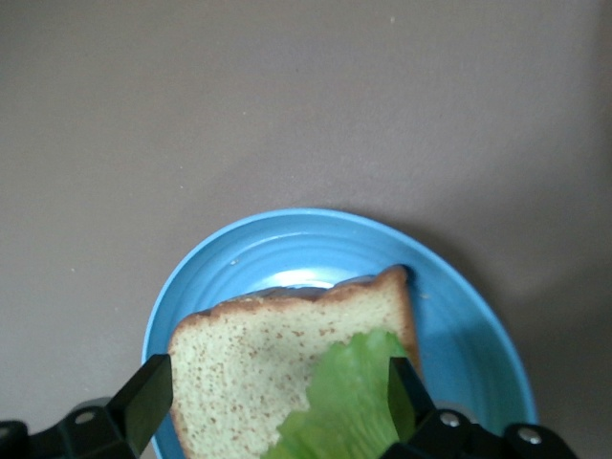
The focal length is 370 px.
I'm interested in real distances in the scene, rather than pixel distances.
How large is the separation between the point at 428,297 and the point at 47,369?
29.2 cm

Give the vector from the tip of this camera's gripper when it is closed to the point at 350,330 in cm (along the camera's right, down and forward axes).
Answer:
(3.0, -1.4, 0.8)

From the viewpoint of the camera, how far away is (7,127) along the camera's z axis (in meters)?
0.28

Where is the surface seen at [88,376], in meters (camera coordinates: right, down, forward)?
(-0.161, 0.107, 0.269)

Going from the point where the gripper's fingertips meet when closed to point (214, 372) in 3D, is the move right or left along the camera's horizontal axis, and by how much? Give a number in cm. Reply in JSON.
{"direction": "left", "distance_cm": 4.0}

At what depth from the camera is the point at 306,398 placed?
0.582ft

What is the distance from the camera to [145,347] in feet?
0.70

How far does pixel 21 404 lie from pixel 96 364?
0.311 feet

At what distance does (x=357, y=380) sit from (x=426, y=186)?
96mm

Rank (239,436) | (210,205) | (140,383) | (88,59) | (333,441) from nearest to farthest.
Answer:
(140,383) < (333,441) < (239,436) < (210,205) < (88,59)

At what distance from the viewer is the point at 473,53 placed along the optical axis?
16.9 cm

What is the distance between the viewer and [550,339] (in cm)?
16.6

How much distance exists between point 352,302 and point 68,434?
11.2 cm

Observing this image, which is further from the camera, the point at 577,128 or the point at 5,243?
the point at 5,243

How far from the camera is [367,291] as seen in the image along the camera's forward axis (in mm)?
166

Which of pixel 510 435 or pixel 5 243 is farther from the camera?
pixel 5 243

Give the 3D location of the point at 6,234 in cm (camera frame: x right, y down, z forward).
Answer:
(-24.1, 0.3, 29.2)

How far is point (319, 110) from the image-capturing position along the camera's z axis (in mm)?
197

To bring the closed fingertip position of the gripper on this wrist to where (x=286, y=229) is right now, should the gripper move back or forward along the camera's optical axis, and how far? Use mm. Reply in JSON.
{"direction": "forward", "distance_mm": 21}

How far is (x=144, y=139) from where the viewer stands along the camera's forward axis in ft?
0.78

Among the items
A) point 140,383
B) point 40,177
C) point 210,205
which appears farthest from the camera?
point 40,177

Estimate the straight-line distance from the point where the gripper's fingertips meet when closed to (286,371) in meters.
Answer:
0.02

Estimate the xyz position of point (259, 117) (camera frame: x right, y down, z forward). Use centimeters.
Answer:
(-2.8, -6.5, 20.9)

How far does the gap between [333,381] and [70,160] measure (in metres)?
0.24

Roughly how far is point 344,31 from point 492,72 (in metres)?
0.08

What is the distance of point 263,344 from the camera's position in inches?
7.37

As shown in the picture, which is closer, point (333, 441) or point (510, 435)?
point (510, 435)
